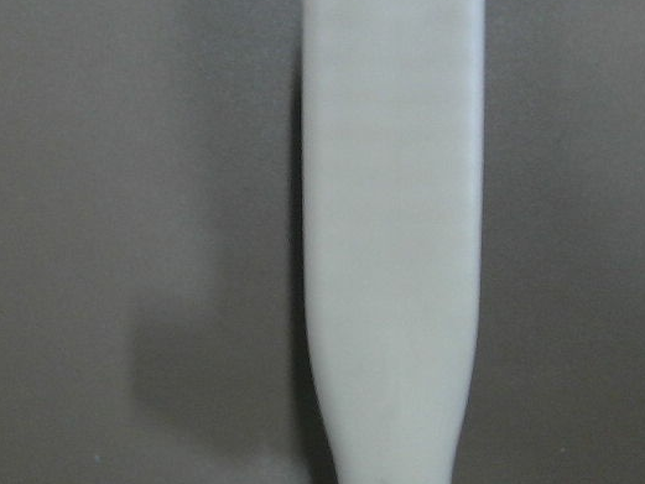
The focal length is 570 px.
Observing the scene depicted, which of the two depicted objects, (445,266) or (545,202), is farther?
(545,202)

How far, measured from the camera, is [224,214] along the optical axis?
181 mm

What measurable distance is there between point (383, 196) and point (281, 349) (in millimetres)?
83

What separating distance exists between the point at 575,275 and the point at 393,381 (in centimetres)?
9.2

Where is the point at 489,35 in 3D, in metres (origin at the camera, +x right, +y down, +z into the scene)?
(0.053, -0.065, 0.179)

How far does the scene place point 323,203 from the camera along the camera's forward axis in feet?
0.385

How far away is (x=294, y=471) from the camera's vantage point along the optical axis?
182 mm

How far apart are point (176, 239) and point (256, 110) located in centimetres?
4.8

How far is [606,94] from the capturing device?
0.179m

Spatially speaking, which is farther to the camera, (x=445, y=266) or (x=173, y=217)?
(x=173, y=217)

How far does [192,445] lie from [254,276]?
0.057m

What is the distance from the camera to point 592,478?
0.181 metres

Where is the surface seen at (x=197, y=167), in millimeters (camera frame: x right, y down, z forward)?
(-39, -23, 181)

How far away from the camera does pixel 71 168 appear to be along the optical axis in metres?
0.182

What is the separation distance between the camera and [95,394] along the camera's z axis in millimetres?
183

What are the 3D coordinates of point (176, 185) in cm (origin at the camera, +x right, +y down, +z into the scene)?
(-4.6, -1.8, 18.1)

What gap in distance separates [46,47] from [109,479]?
0.138m

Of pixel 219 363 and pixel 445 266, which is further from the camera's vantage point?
pixel 219 363

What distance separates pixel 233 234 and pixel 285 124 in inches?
1.51

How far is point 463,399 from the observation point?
0.401 feet

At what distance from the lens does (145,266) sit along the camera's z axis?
0.182m
